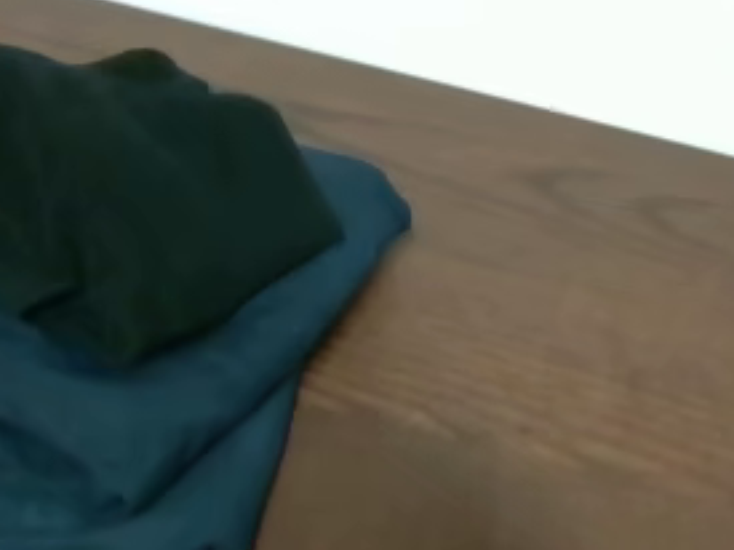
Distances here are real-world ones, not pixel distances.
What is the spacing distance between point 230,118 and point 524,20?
29.3 centimetres

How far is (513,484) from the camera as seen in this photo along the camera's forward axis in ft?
1.501

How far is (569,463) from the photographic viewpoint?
1.535 feet

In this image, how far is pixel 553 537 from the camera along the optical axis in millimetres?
434

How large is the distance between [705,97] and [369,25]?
0.276 metres

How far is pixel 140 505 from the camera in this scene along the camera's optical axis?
0.405 m

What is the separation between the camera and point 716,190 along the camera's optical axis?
25.74 inches

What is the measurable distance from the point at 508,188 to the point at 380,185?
137 mm

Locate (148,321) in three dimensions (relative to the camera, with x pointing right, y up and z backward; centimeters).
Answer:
(-9.7, -2.2, -42.6)

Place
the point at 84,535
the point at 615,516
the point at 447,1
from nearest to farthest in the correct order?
the point at 84,535 → the point at 615,516 → the point at 447,1

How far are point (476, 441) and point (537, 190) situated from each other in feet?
0.774

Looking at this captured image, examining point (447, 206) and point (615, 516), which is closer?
point (615, 516)

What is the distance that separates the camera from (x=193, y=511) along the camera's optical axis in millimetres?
414

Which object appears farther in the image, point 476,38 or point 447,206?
point 476,38

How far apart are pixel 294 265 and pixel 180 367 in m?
0.085

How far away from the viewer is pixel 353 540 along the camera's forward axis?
43.4 centimetres

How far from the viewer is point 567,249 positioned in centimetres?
59.6

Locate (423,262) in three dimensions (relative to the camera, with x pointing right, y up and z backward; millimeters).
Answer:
(39, 8, -581)

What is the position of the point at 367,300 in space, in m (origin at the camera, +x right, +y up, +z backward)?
(0.002, -0.016, -0.555)

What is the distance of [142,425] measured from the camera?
0.407m

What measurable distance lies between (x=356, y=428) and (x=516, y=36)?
36.3 centimetres

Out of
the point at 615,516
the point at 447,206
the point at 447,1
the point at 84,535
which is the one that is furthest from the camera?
the point at 447,1

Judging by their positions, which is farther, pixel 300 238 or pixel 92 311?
pixel 300 238
